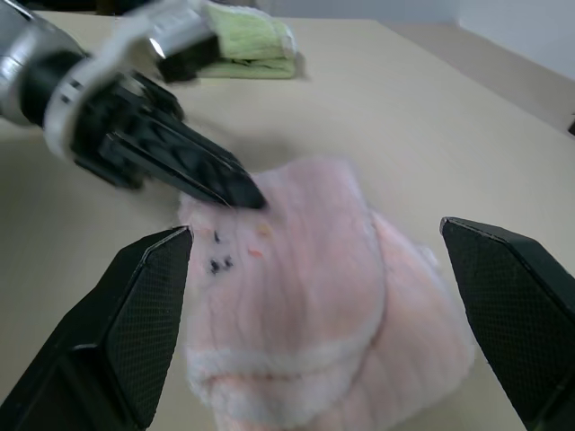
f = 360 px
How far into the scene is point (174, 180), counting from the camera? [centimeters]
About 18.3 centimeters.
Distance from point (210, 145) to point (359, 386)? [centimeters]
About 13.7 centimeters.
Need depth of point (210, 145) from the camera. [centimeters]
About 19.1 centimeters.
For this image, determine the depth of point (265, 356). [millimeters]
About 142 millimeters.
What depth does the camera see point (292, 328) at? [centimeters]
About 15.2 centimeters.
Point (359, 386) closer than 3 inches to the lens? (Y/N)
N.
